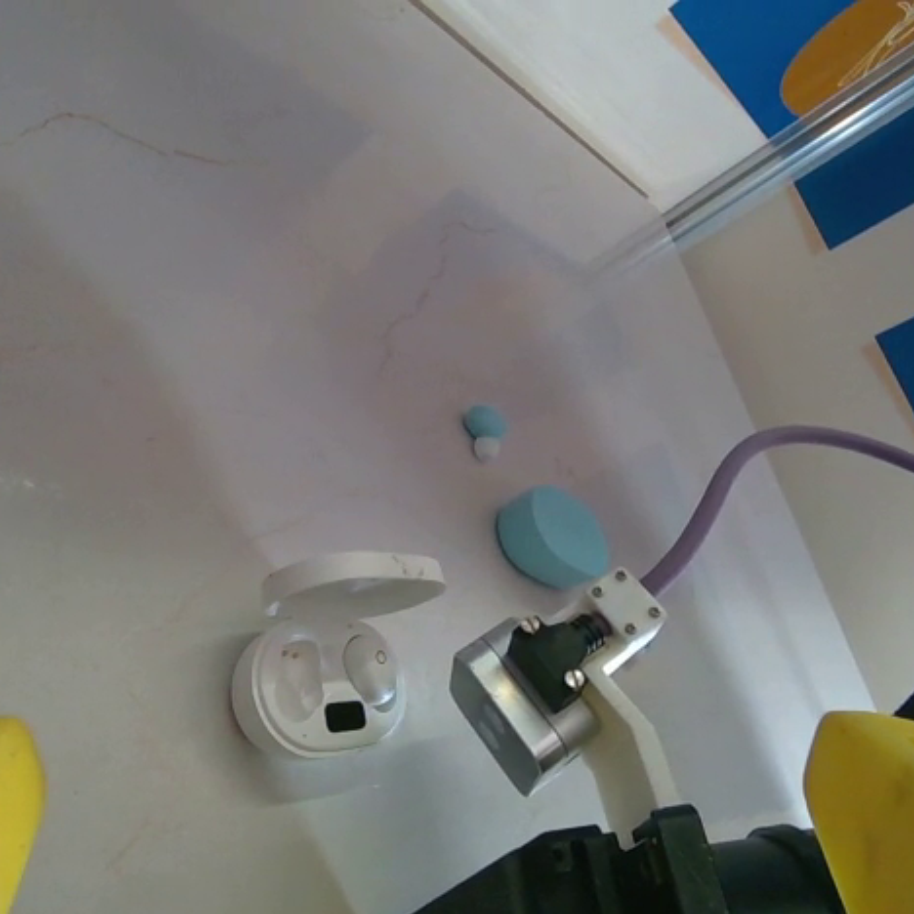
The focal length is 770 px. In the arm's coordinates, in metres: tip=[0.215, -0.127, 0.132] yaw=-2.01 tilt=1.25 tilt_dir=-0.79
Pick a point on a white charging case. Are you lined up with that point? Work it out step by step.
White charging case: at (319, 682)
Spot straight below the gripper: (9, 879)
Offset right in the image ≈ 0.065 m
Offset up in the image ≈ 0.058 m
Image right, in the arm's axes = (cos(yaw), sin(yaw)) = (cos(-2.01), sin(-2.01)) = (-0.425, -0.905)
Image up, in the arm's axes = (-sin(yaw), cos(yaw)) = (0.905, -0.425)
Move = offset right × image right + offset up × image up = 0.065 × (-0.425, -0.905) + 0.058 × (0.905, -0.425) = (0.025, -0.083) m
Goal = tip + move = (0.215, -0.127) + (0.025, -0.083) = (0.240, -0.210) m
Distance to move = √(0.025² + (-0.083)²) = 0.087 m
Lined up (within 0.02 m)? 0.087 ≥ 0.02, so no
